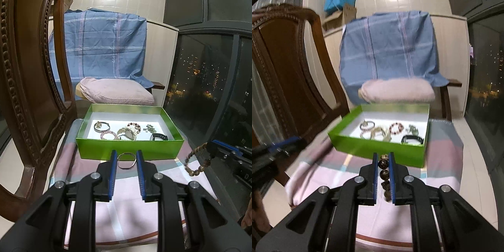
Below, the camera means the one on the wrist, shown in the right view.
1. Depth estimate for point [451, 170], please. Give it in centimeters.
22.2 cm
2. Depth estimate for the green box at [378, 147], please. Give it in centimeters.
27.3 cm
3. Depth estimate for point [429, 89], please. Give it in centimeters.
53.4 cm
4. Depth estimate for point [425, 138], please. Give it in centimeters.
24.0 cm
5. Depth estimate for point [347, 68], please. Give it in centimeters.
103.4 cm
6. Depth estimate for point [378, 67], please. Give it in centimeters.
103.0 cm
